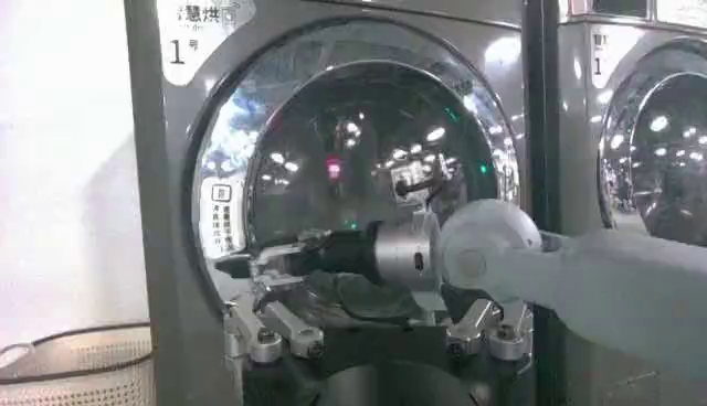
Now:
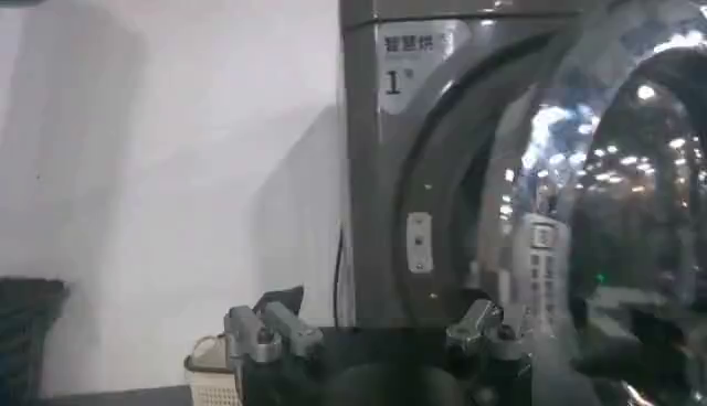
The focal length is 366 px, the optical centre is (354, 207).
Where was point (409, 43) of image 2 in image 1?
[193, 13]
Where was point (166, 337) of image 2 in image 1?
out of view
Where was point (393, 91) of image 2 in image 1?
[177, 60]
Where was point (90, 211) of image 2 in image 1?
out of view
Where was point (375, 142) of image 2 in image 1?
[159, 113]
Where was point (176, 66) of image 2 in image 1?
out of view
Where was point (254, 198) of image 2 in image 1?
[84, 183]
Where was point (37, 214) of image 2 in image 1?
out of view
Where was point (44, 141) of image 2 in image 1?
out of view
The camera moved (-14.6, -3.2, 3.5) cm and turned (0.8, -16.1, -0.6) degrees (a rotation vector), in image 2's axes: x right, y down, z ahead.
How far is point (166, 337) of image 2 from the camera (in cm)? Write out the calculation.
In image 1: out of view, so can't triangulate
Estimated depth: about 128.7 cm
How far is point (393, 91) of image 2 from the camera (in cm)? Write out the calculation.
In image 1: (177, 60)
Lens distortion: small
Corrected for the turn = (177, 60) rotated by (-0.8, 16.1, 0.6) degrees = (293, 77)
Parallax in x = 293 - 393 = -100 px
Pixels from centre = 293 - 354 = -61 px
Depth = (focal length * move right - pixels from centre * move ahead) / parallax = (366 * (-14.6) - (-61) * 3.5) / (-100) = (-5343.6 - (-213.5)) / (-100) = -5130.1 / (-100) = 51.3 cm
